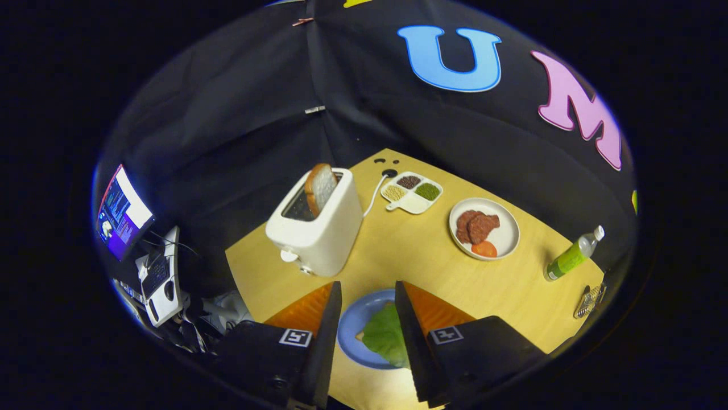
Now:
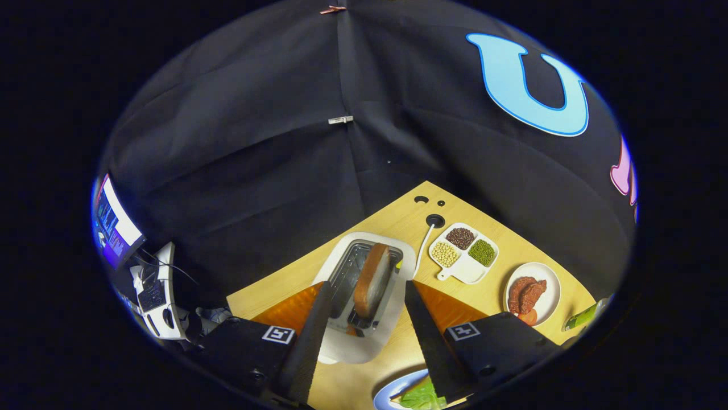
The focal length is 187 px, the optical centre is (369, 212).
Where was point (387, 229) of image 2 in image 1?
hidden
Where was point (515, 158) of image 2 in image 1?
[447, 117]
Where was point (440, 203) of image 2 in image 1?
[395, 161]
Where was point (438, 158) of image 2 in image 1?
[394, 129]
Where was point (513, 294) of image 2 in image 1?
[460, 224]
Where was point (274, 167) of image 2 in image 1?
[264, 150]
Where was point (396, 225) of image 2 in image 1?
[358, 180]
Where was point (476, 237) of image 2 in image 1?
[422, 180]
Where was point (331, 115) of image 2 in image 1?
[307, 106]
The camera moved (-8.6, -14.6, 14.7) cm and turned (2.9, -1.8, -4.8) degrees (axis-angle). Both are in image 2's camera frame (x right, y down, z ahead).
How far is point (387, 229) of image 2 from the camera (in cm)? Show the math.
In image 1: hidden, so can't triangulate
Depth by eye ≈ 52.0 cm
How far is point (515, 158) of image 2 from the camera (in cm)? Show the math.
In image 1: (447, 117)
Lens distortion: too large to triangulate
Depth by eye ≈ 36.2 cm
